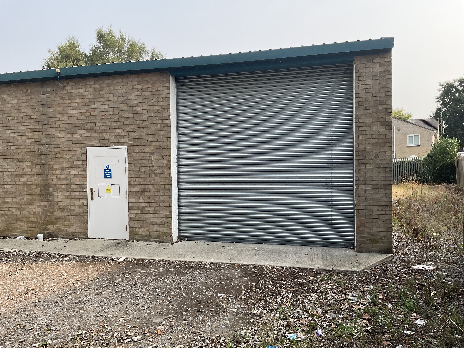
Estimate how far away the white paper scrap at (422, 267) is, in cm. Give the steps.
Edges: (411, 267), (436, 268)
True size ≈ 39.4 cm
Size in the image = √((436 - 411)² + (268 - 267)²) = 25 px
Focal length ≈ 390 px
Depth = focal length · true size / size in the image = 390 · 39.4 / 25 = 614.6 cm
